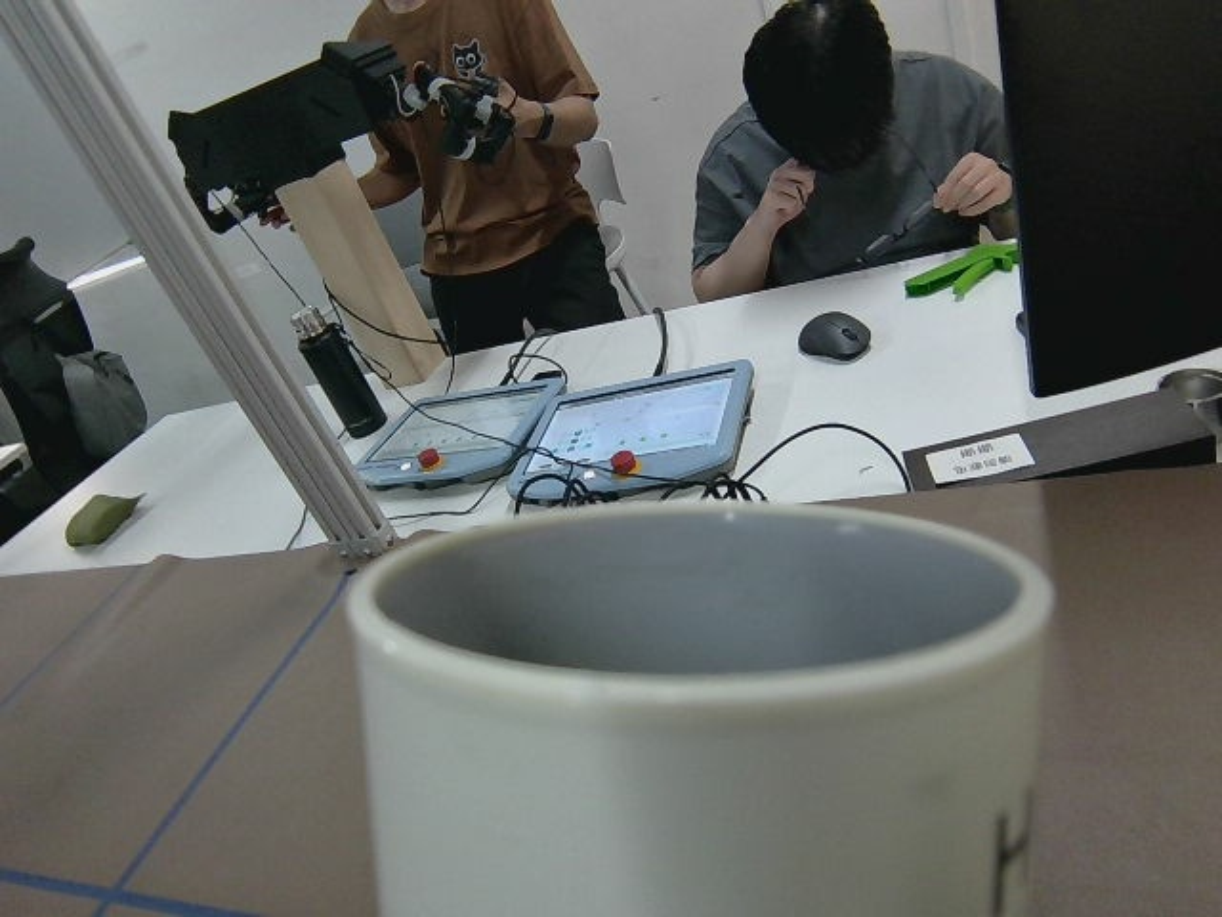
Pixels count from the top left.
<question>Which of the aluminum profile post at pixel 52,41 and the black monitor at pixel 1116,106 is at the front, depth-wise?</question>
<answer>the black monitor</answer>
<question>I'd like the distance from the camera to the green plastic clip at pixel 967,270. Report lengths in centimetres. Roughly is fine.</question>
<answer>120 cm</answer>
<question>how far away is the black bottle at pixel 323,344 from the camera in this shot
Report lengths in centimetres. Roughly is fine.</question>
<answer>143 cm</answer>
